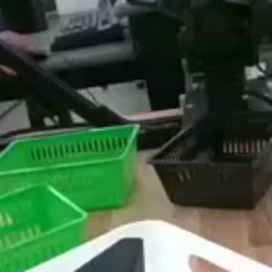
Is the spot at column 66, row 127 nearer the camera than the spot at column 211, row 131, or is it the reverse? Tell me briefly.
The spot at column 211, row 131 is in front.
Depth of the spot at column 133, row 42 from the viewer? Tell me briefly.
Around 117.1 cm.
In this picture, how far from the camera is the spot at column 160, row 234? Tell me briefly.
Somewhere near 37.2 cm.
